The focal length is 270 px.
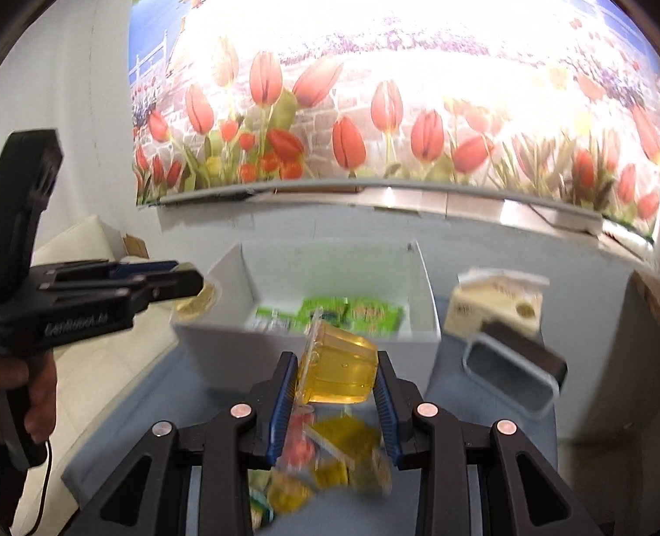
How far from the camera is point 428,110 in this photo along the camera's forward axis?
0.378 m

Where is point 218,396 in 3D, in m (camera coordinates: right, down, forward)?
(-0.148, 0.165, 0.302)

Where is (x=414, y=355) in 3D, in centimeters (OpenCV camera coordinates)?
(7.6, 7.8, 22.4)

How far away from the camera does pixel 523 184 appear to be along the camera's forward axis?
379 millimetres

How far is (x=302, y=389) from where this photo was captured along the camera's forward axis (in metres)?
0.097

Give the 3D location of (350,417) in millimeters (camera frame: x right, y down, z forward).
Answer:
(21, 152, 244)

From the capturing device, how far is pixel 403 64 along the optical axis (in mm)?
346

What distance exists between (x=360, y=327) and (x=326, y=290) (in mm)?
113

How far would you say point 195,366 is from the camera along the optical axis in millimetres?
295

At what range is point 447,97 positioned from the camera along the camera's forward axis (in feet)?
1.161

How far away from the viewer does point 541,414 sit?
0.204 m

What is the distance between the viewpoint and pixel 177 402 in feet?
0.953

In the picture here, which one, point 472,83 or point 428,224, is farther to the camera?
point 428,224

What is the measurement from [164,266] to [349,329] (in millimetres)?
244

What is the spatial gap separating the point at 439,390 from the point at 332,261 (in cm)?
24.6

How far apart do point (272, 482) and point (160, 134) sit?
0.808 metres

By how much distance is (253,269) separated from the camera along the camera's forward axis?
1.483ft

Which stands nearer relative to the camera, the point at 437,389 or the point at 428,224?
the point at 437,389

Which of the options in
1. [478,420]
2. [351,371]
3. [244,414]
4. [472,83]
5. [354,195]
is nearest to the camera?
[244,414]

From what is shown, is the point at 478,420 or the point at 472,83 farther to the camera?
the point at 472,83

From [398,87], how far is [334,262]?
322 millimetres

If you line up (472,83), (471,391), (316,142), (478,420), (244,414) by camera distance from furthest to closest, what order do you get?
(316,142) → (472,83) → (471,391) → (478,420) → (244,414)

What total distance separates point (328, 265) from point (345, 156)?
0.213 m
